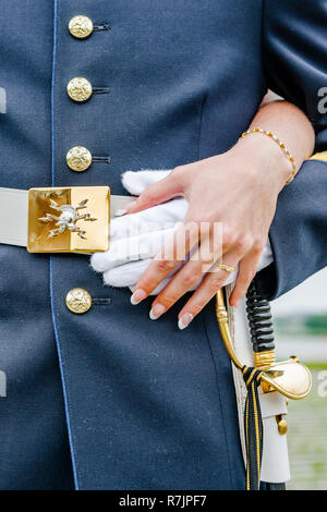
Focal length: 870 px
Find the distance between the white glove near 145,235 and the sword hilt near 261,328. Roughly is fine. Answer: Estimated: 6 in.
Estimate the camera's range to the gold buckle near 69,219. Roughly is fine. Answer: About 28 in from the camera.
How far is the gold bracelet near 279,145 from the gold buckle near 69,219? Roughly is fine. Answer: I'd say 8 in.
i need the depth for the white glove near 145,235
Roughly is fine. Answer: Close to 28 in.
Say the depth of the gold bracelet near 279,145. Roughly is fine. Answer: I'd say 30 in.
